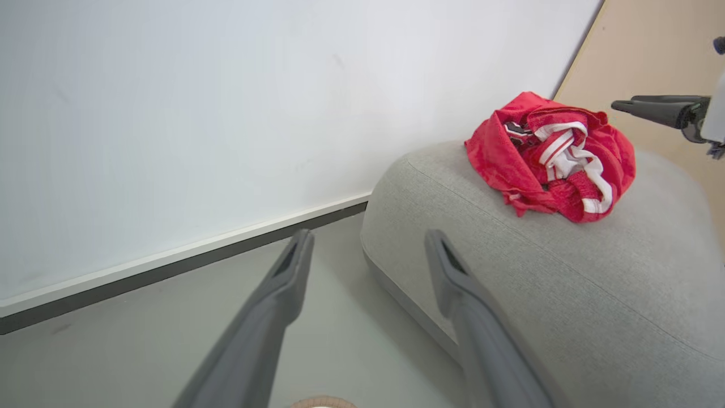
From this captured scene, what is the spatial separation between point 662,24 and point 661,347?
1.10 meters

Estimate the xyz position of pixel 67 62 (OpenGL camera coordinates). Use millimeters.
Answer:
(-360, 187, -309)

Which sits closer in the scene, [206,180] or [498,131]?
[498,131]

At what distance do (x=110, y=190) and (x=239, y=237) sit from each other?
0.25 metres

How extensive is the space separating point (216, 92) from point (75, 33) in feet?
0.57

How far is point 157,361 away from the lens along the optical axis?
1.441ft

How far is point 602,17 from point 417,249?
3.907 ft

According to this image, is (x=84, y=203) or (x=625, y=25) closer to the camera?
(x=84, y=203)

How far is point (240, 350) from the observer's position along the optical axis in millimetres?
61

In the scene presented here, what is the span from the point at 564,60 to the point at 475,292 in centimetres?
153.7

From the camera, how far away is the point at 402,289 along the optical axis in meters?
0.53

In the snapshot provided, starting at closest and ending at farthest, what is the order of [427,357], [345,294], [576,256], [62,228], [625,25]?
1. [576,256]
2. [62,228]
3. [427,357]
4. [345,294]
5. [625,25]

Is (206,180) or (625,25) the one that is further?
(625,25)

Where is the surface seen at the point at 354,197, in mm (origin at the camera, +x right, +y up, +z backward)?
(-26, 56, -827)

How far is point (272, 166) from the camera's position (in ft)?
1.93

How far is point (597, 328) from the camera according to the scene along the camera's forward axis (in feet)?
1.03

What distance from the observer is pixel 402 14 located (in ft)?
1.91

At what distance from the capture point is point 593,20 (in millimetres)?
1032

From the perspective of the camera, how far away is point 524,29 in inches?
34.92

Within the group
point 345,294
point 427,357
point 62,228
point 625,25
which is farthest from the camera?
point 625,25

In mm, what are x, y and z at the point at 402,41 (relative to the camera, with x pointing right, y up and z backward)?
(89, 398, -622)

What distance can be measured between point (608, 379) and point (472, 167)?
0.33 metres

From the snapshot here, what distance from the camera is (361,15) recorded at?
525 millimetres
